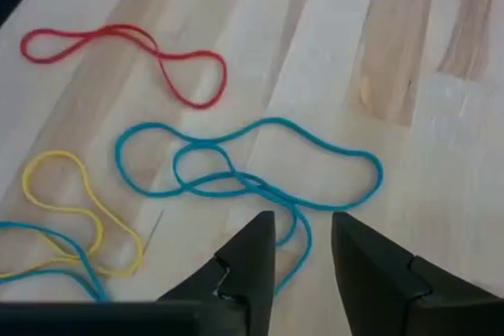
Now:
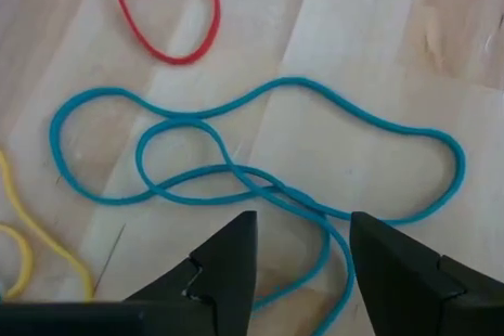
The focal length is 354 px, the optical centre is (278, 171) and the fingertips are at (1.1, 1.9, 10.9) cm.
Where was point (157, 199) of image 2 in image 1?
[186, 194]
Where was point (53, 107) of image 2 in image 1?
[116, 134]
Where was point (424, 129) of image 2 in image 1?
[358, 151]
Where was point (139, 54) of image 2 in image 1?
[173, 101]
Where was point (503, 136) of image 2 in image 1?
[409, 156]
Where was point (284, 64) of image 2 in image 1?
[269, 109]
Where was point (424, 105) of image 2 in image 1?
[359, 136]
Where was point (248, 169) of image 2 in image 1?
[246, 175]
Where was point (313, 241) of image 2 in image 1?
[286, 220]
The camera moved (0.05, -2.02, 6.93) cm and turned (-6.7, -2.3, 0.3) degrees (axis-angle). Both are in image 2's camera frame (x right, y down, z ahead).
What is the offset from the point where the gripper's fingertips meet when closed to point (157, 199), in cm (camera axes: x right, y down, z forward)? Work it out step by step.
In image 1: (186, 194)
Lens distortion: small
Corrected for the turn = (186, 194) rotated by (6.7, 2.3, -0.3) degrees = (201, 153)
Disparity in y = 153 − 199 = -46 px
Pixels from centre = 153 − 171 = -18 px
Depth = (focal length × move down − pixels from centre × move ahead) / disparity = (354 × (-2.02) − (-18) × 6.93) / (-46) = (-715.08 − (-124.74)) / (-46) = -590.34 / (-46) = 12.8 cm
Right of the camera = (x − centre x) × depth / focal length = (157 − 278) × 12.8 / 354 = -4.4 cm
Down from the camera = (y − centre y) × depth / focal length = (199 − 171) × 12.8 / 354 = 1.0 cm
Offset = (right, down, depth) − fingertips = (-4.4, 1.0, 12.8) − (1.1, 1.9, 10.9) = (-5.5, -0.9, 1.9) cm
Would the fingertips close on that exact spot? no
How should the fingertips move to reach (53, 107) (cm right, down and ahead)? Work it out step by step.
In image 1: (116, 134)
Lens distortion: small
Corrected for the turn = (116, 134) rotated by (6.7, 2.3, -0.3) degrees = (130, 93)
Disparity in x = 130 − 53 = 77 px
Pixels from centre = 130 − 278 = -148 px
Depth = (focal length × move right − pixels from centre × move ahead) / disparity = (354 × 0.05 − (-148) × 6.93) / 77 = (17.7 − (-1025.64)) / 77 = 1043.34 / 77 = 13.5 cm
Right of the camera = (x − centre x) × depth / focal length = (53 − 278) × 13.5 / 354 = -8.6 cm
Down from the camera = (y − centre y) × depth / focal length = (107 − 171) × 13.5 / 354 = -2.4 cm
Offset = (right, down, depth) − fingertips = (-8.6, -2.4, 13.5) − (1.1, 1.9, 10.9) = (-9.7, -4.3, 2.6) cm
Would the fingertips close on that exact spot? no
